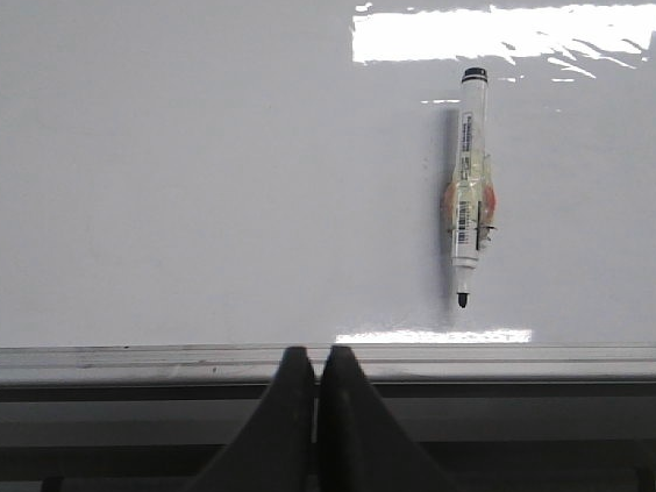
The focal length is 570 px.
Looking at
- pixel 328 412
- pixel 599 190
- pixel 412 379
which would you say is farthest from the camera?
pixel 599 190

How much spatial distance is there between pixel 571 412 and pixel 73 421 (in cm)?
28.4

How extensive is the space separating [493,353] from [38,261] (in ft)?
0.868

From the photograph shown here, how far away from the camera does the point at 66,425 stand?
332mm

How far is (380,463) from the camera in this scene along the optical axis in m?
0.075

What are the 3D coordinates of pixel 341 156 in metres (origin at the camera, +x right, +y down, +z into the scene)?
(0.008, -0.054, 0.346)

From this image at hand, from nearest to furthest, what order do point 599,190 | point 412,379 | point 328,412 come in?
point 328,412 → point 412,379 → point 599,190

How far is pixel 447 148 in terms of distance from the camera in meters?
0.348

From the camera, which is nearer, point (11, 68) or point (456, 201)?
point (456, 201)

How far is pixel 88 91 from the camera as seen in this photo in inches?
13.88

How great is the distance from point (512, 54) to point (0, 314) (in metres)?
0.344

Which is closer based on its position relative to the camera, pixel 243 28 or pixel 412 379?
pixel 412 379

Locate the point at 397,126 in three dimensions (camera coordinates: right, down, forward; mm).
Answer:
(42, -74, 350)

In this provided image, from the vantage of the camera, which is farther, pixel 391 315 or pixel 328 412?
pixel 391 315

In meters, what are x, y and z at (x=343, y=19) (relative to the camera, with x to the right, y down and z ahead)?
(0.010, -0.146, 0.365)

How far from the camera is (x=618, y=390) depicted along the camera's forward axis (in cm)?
32.5

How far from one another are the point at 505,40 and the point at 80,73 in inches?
10.56

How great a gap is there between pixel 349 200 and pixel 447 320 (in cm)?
8.9

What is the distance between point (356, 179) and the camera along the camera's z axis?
1.122 feet

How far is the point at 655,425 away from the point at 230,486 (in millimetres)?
362

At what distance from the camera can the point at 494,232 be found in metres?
0.338

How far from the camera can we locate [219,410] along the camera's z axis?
32.6 cm

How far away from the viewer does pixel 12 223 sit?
1.104ft
